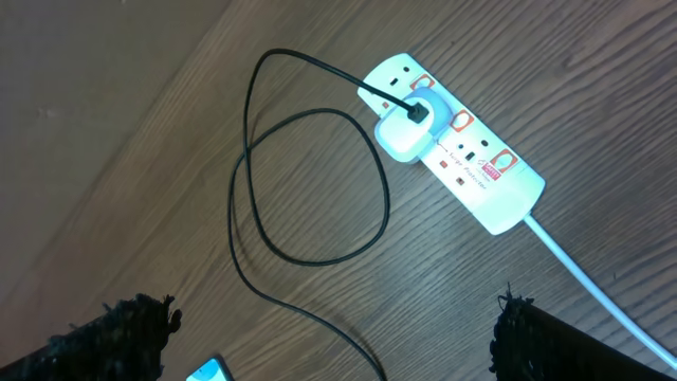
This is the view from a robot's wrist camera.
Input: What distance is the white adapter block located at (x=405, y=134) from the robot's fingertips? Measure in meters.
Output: The fingertips are 0.246 meters from the white adapter block located at (x=405, y=134).
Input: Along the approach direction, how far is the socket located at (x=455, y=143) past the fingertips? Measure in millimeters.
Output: Roughly 243 millimeters ahead of the tips.
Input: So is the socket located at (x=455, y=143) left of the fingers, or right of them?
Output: Right, I think.
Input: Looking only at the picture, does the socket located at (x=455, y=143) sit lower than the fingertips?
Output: No.
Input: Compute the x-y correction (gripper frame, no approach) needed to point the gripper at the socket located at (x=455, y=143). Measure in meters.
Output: To center the socket located at (x=455, y=143) on the tool axis, the gripper moves 0.112 meters to the right and 0.025 meters down.
